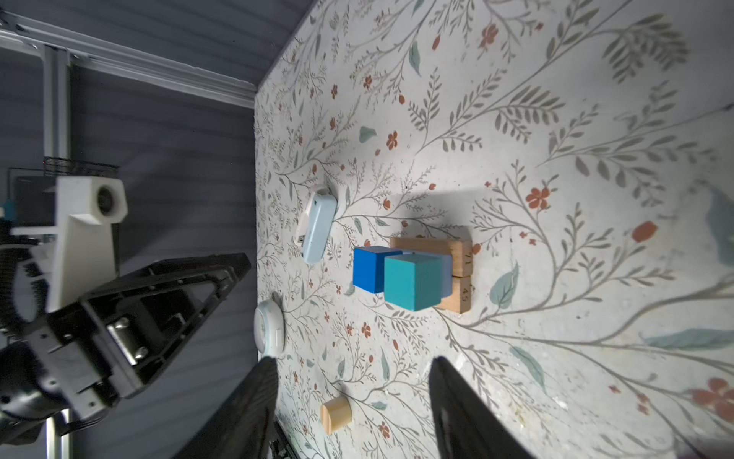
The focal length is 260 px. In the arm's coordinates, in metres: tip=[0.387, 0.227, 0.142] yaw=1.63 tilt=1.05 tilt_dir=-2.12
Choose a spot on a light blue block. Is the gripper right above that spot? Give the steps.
Light blue block: pixel (446, 274)
Going straight down, the gripper lands at: (513, 310)
Offset right in the image ≈ -0.035 m
Offset up in the image ≈ 0.020 m
Image right, in the arm's axes = (cos(yaw), sin(yaw)) = (cos(1.63), sin(1.63)) = (-0.059, 0.998)
Image up, in the arm's axes = (-sin(yaw), cos(yaw)) = (-0.998, -0.059)
Move = offset right × image right + offset up × image up = -0.035 × (-0.059, 0.998) + 0.020 × (-0.998, -0.059) = (-0.018, -0.036) m
New position = tip + move = (0.387, 0.227) + (-0.018, -0.036) = (0.369, 0.191) m
Length of the move = √((-0.018)² + (-0.036)²) = 0.040 m
Lined up (within 0.02 m)? 0.040 ≥ 0.02, so no
